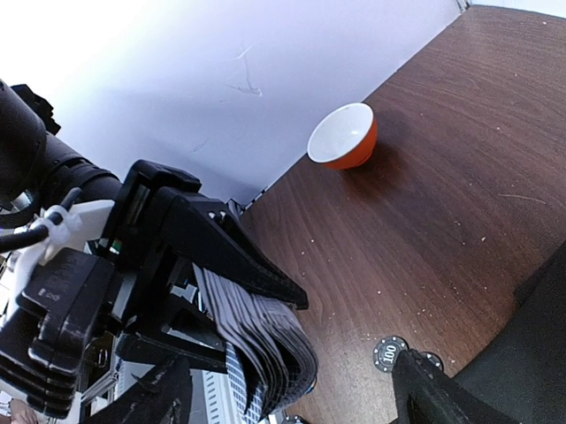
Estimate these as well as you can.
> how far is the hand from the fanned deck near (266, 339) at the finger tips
About 0.018 m
